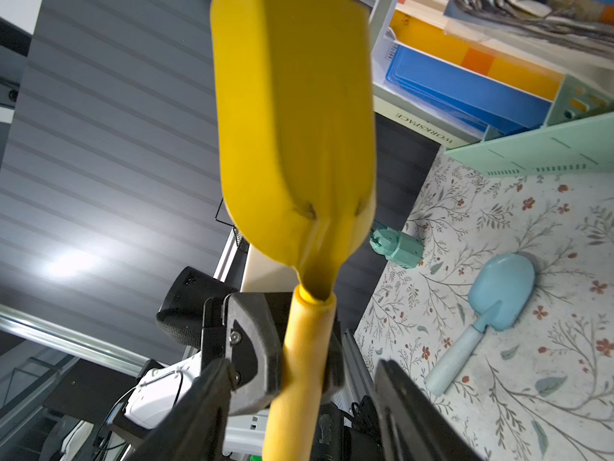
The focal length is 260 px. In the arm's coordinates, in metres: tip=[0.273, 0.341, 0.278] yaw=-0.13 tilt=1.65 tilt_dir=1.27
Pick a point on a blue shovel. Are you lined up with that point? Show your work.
Blue shovel: pixel (502, 287)
Where the gripper would land, going straight down: right of the image
Error right in the image ~ 0.034 m, ignoring height (the point only appears left of the landing spot because of the viewpoint)
Error up in the image ~ 0.212 m
Image right, in the arm's axes = (cos(yaw), sin(yaw)) = (cos(-0.13), sin(-0.13)) = (0.992, -0.130)
Image up, in the arm's axes = (-sin(yaw), cos(yaw)) = (0.130, 0.992)
Move = error right * image right + error up * image up = 0.034 * (0.992, -0.130) + 0.212 * (0.130, 0.992) = (0.061, 0.206) m
New position = tip + move = (0.273, 0.341) + (0.061, 0.206) = (0.334, 0.547) m
Length of the move = sqrt(0.061**2 + 0.206**2) = 0.215 m
Lined up (within 0.02 m)? 0.215 >= 0.02, so no
